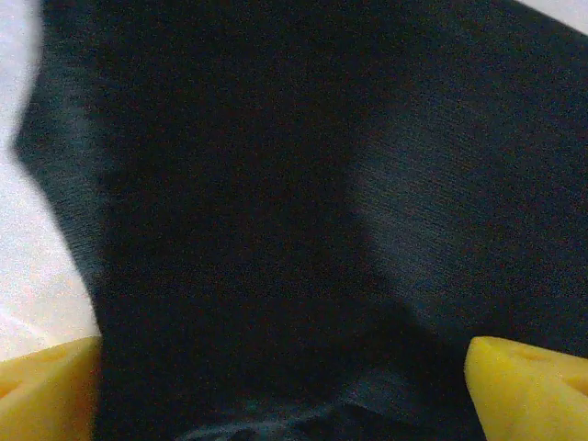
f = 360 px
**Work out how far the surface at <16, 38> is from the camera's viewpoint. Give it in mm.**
85 mm.

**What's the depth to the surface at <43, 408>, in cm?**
6.7 cm.

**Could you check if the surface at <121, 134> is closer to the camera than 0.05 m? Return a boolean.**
False

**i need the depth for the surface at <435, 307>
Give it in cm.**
10.9 cm.

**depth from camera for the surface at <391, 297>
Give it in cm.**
10.8 cm.

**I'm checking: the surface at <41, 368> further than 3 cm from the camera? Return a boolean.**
True

